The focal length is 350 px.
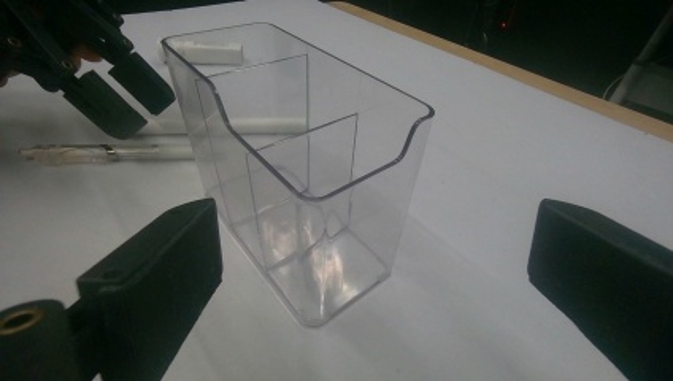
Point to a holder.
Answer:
[302, 183]

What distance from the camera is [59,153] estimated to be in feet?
0.811

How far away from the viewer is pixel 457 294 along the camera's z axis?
18.8cm

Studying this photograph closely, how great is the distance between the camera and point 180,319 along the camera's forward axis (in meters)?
0.072

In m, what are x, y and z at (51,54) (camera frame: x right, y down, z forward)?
(-0.153, -0.073, 0.184)

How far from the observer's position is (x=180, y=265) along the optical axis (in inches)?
2.80

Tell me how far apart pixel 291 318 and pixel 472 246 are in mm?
118

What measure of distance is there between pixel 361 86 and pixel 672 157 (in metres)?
0.323

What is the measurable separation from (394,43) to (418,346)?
1.409ft

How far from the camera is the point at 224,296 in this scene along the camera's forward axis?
0.179 metres

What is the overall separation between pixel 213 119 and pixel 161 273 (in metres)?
0.096

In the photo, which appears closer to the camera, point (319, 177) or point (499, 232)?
point (319, 177)

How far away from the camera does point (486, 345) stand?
0.548 ft

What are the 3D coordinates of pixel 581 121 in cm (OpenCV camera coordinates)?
(24.9, -7.0, 34.6)

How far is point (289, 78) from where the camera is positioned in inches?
7.13

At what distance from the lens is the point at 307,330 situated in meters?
0.167

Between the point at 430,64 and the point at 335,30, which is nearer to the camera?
the point at 430,64

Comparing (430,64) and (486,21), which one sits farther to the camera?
(486,21)
